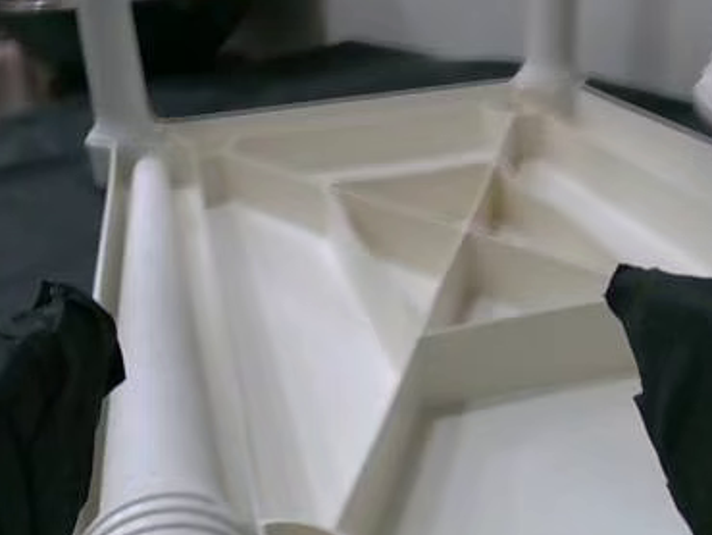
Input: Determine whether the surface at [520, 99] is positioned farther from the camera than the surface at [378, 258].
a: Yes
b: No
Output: a: Yes
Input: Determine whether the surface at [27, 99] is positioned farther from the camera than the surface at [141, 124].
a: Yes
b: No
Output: a: Yes
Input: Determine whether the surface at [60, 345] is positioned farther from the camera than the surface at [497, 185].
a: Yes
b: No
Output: b: No
